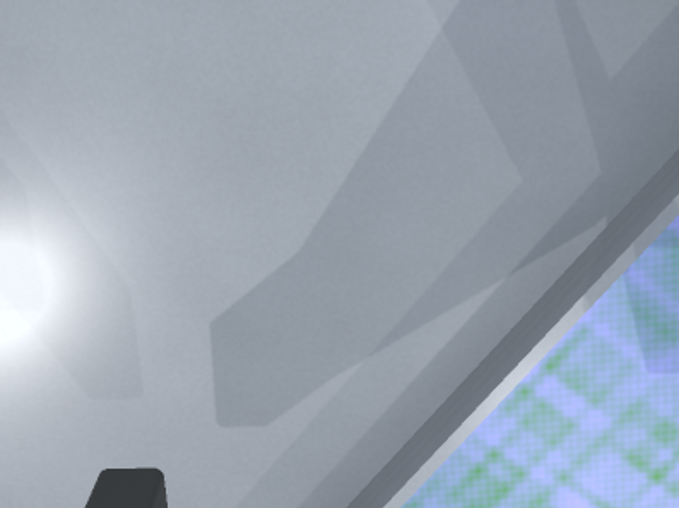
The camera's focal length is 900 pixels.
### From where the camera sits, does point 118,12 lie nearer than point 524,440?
yes

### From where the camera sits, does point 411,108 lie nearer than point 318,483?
yes

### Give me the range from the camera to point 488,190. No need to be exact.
approx. 6 inches

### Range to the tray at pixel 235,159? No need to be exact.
approx. 6 inches

